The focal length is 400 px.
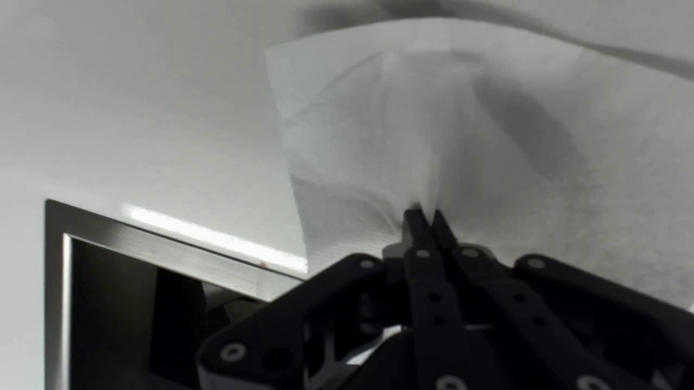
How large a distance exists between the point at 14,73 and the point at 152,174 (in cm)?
9.8

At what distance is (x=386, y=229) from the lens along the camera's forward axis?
173mm

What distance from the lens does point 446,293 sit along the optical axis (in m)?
0.099

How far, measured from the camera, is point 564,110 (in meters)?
0.153

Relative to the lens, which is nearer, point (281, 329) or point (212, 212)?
point (281, 329)

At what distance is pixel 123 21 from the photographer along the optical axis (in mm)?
192

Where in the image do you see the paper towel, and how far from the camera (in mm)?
[347, 125], 166 mm

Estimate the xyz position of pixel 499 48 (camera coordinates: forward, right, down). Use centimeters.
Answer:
(14.8, 5.6, -5.5)

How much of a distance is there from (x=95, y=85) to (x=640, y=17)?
241 millimetres

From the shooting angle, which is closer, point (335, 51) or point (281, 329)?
point (281, 329)

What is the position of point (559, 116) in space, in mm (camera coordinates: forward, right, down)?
(155, 82, -31)

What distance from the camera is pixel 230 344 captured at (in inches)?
3.44

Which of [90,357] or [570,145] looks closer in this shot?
[570,145]

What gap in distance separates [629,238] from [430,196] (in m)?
0.083

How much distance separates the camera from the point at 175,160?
202mm

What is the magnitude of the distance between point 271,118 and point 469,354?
13.9cm

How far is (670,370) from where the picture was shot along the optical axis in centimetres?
8.9

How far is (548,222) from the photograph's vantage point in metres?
0.167
